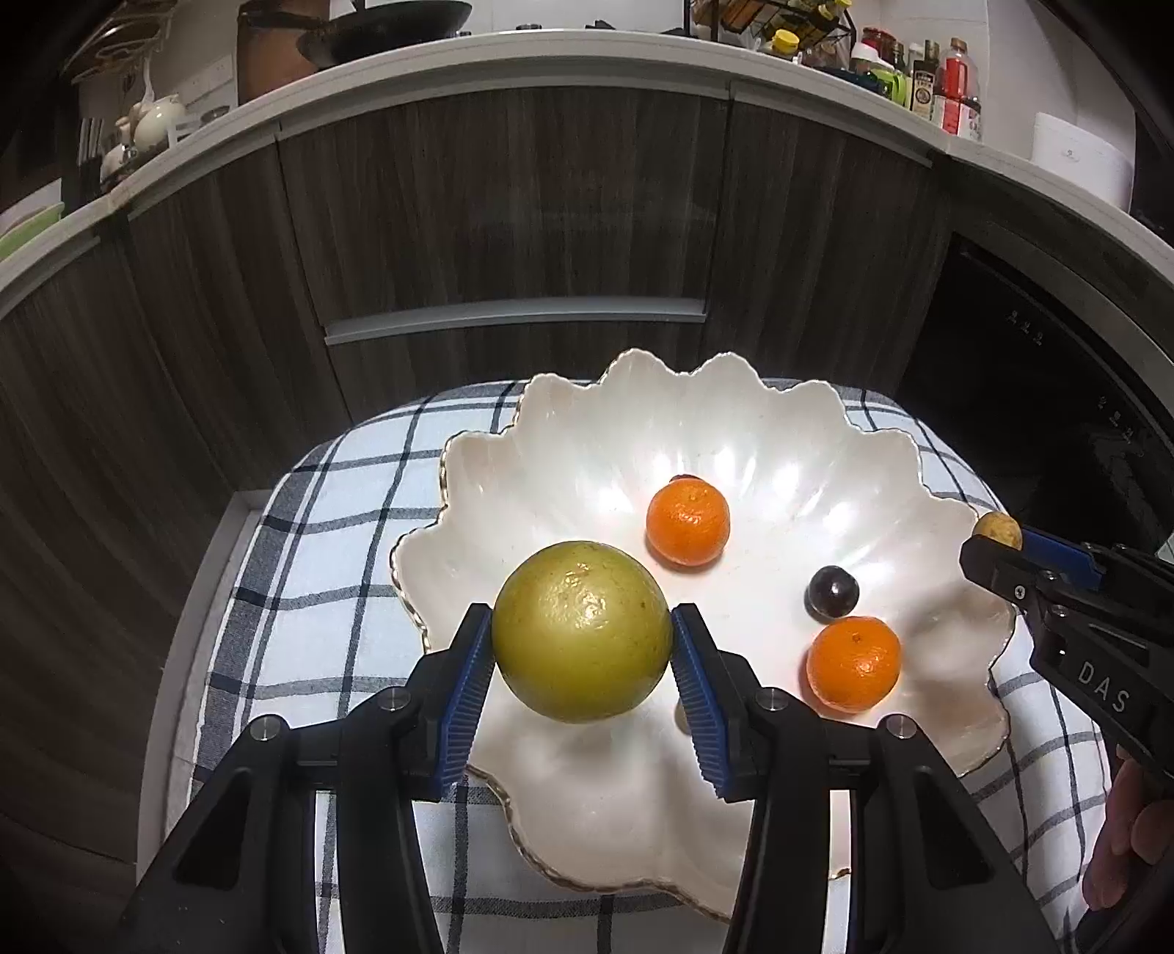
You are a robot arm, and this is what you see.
- What would you say the width of the green fruit is? Answer in m.
- Looks like 0.044 metres.
- What depth would a depth sensor at the camera report for the green fruit? Answer in m.
- Its depth is about 0.096 metres.
- Depth reading at the scalloped bowl? Answer in m.
- Roughly 0.267 metres from the viewpoint.
